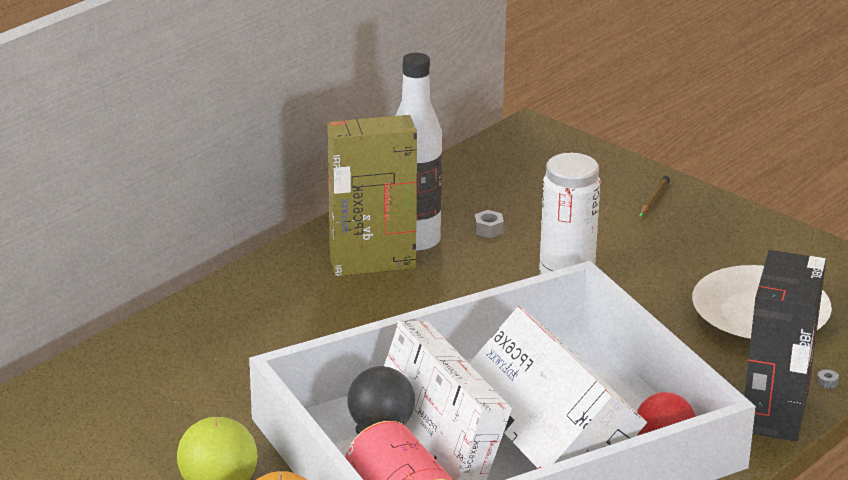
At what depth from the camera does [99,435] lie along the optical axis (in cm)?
204.7

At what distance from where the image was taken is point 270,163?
7.851ft

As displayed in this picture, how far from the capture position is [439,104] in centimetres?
260.1

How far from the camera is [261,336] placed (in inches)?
86.67

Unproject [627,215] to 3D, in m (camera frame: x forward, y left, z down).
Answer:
(2.428, -0.242, -0.029)

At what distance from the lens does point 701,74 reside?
422.0 cm

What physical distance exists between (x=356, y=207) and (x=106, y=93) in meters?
0.31

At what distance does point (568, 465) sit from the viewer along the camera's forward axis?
1.89m

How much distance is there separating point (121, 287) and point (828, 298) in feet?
2.57

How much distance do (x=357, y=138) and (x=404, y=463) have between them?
1.516 ft

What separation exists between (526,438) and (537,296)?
0.826 ft

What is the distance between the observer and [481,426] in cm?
192.7

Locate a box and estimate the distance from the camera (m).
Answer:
(783, 342), 1.994 m

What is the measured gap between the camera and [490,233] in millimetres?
2377

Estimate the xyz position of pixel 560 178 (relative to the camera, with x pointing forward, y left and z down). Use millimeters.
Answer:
(2199, -147, -66)

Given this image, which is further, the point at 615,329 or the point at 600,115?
the point at 600,115

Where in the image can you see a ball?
(380, 397)

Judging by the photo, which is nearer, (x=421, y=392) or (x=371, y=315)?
(x=421, y=392)

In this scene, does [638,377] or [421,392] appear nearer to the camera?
[421,392]
